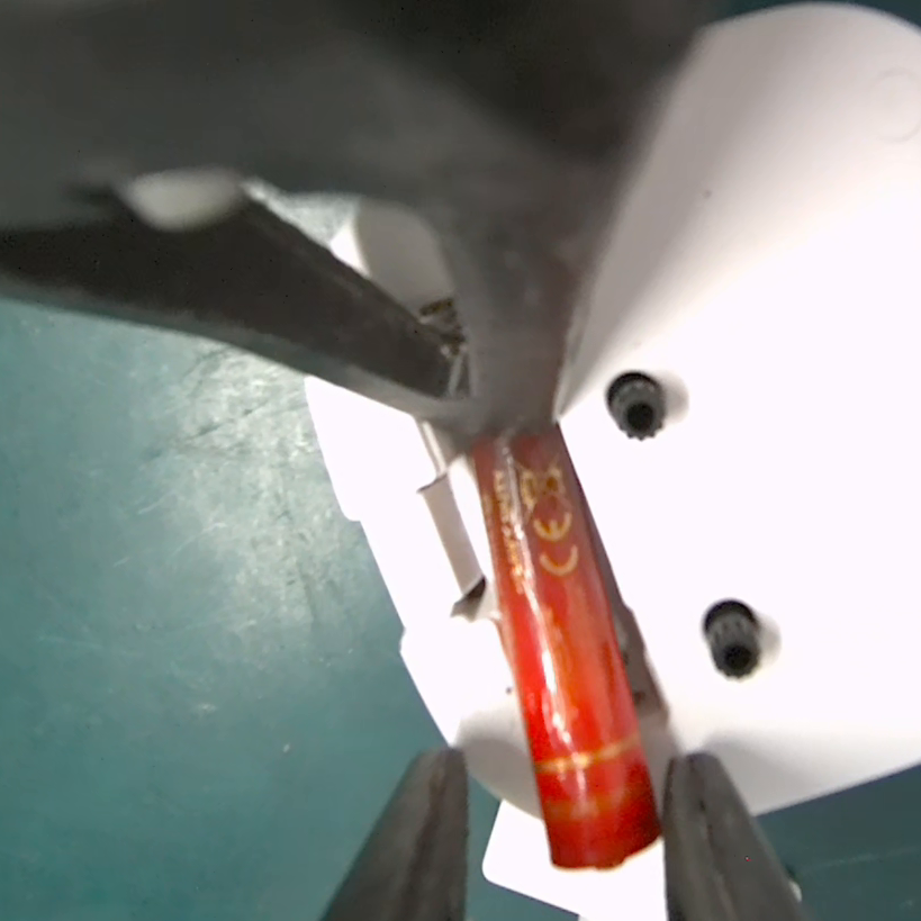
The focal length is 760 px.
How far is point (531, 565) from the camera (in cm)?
8.8
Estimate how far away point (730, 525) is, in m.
0.096
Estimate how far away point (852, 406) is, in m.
0.094
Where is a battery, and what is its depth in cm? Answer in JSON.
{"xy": [553, 623], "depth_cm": 8.7}
